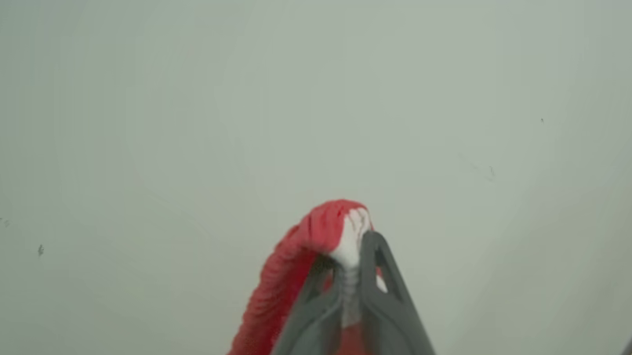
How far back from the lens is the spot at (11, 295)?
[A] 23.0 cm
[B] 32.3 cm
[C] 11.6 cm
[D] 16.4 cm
[B] 32.3 cm
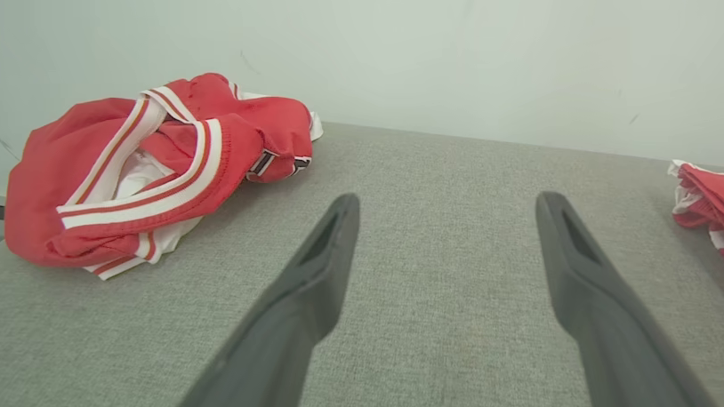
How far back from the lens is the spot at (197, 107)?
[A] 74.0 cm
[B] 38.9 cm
[B] 38.9 cm
